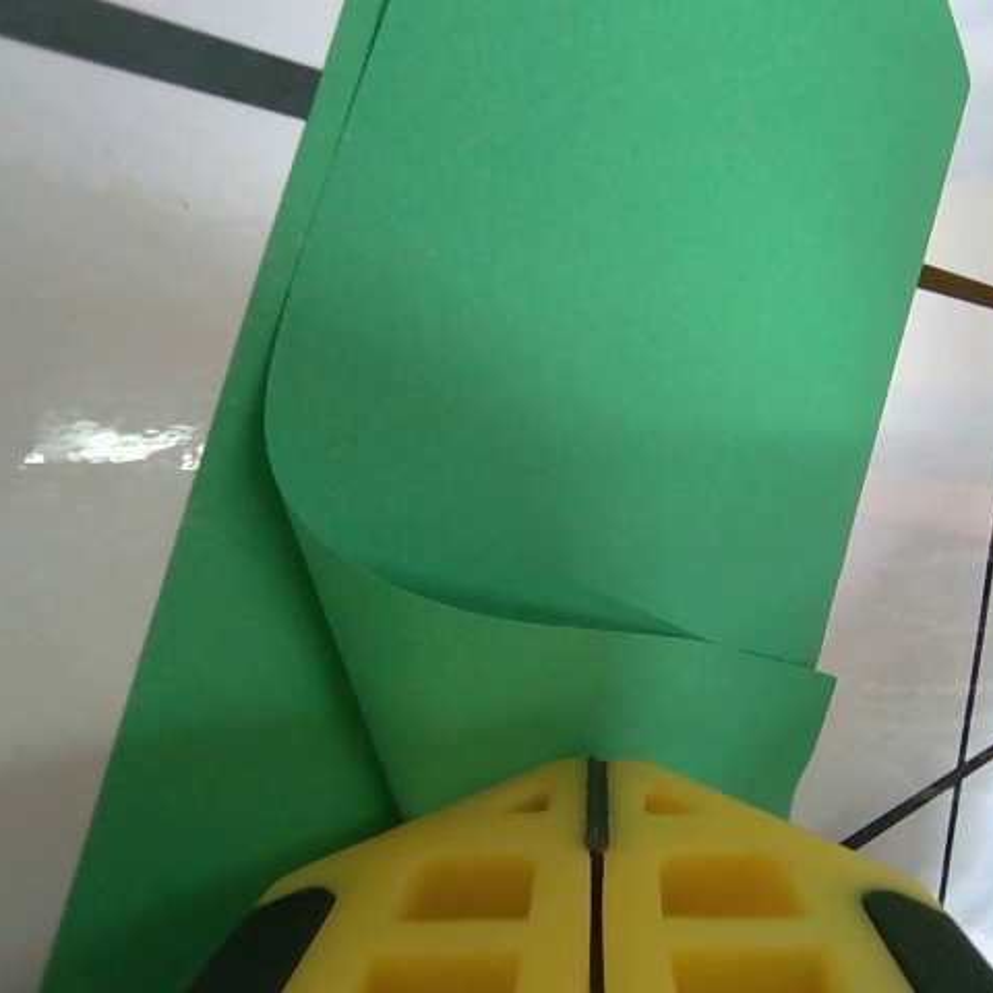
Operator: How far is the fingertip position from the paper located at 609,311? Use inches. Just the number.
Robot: 2.2
